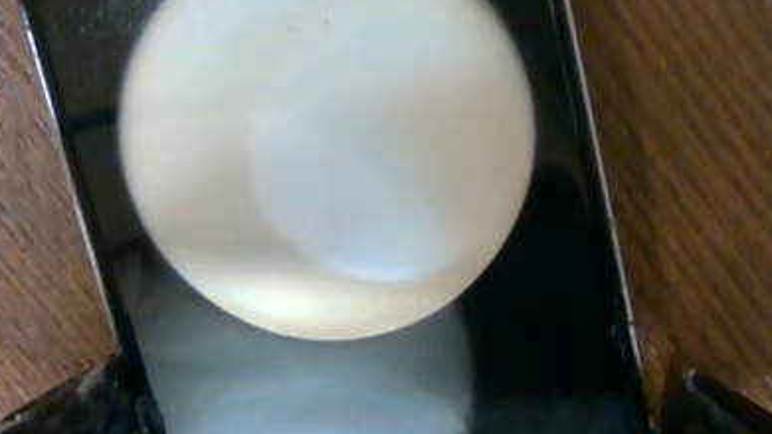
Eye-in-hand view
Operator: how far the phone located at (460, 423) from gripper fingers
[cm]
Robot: 1.1 centimeters
